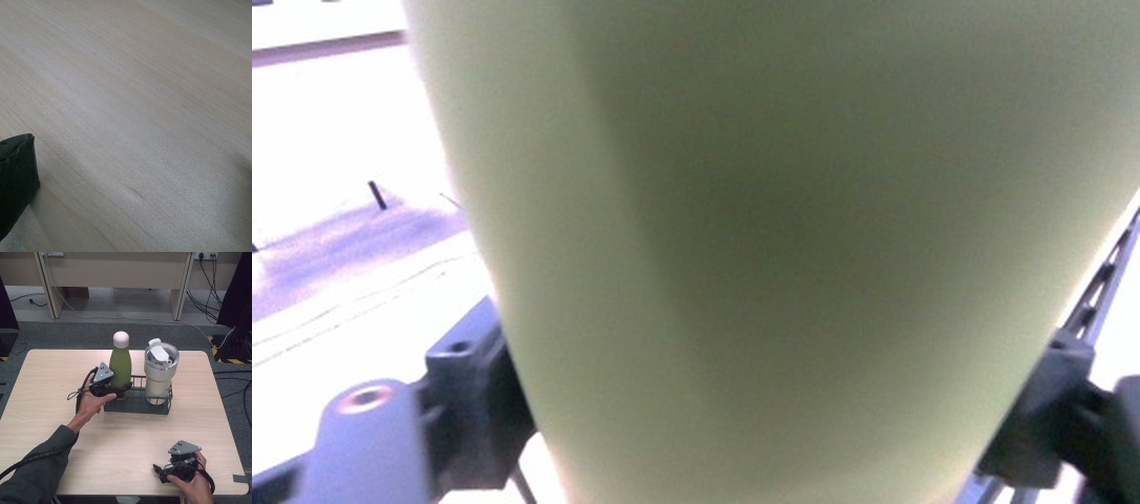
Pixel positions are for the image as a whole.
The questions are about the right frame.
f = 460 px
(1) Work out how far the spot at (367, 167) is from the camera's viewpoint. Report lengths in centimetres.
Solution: 128.5 centimetres.
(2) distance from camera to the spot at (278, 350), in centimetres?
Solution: Close to 122.6 centimetres.
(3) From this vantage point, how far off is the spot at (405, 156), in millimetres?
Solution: The camera is 1342 millimetres from the spot at (405, 156).
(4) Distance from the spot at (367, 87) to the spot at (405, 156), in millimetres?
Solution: About 209 millimetres, straight-line.
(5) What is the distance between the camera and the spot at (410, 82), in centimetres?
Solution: Close to 126.3 centimetres.
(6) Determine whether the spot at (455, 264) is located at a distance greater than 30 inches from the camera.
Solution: Yes.
